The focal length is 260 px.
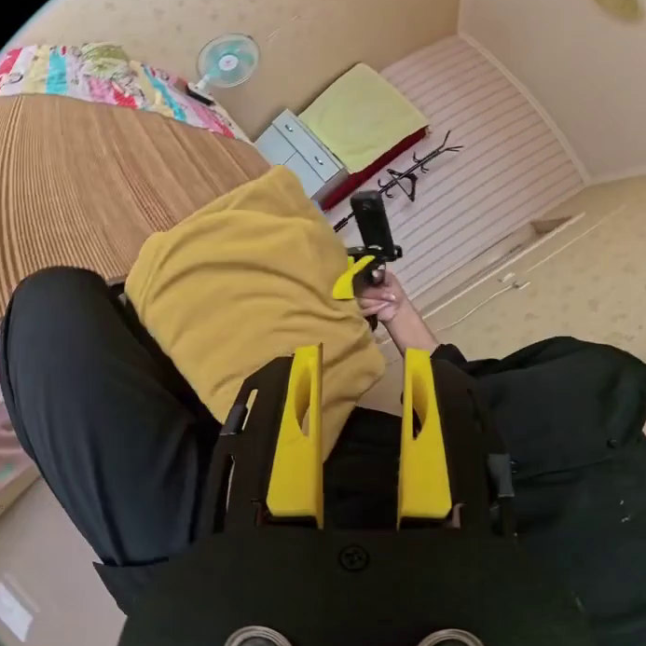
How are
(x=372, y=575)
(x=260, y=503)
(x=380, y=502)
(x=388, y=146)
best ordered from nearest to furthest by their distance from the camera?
(x=372, y=575) < (x=260, y=503) < (x=380, y=502) < (x=388, y=146)

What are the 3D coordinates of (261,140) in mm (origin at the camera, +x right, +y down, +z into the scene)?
(-595, -1608, 2022)

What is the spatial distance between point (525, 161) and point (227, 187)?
2.497 m

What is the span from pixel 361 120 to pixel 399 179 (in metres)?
0.614

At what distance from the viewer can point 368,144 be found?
1.909 m

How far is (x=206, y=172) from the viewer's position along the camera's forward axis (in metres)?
0.802

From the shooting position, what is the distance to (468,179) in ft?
6.419

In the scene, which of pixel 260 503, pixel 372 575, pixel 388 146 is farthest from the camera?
pixel 388 146

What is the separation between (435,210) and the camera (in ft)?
7.112

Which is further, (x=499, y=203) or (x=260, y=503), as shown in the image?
(x=499, y=203)

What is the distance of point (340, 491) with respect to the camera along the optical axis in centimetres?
21.8

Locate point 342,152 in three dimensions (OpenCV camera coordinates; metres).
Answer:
(0.113, -1.440, 1.979)

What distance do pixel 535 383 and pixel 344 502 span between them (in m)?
0.228

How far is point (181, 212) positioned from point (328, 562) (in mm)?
757

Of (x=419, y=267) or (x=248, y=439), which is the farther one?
(x=419, y=267)

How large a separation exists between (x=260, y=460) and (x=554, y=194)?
296.5cm

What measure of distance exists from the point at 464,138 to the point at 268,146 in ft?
5.662

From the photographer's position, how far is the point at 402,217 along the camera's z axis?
229.0 cm

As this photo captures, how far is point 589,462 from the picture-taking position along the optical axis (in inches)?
4.48

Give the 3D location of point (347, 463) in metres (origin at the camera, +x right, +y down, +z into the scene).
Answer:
(0.021, 0.144, 0.244)

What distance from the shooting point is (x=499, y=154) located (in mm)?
1763

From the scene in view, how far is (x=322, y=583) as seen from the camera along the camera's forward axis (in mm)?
37
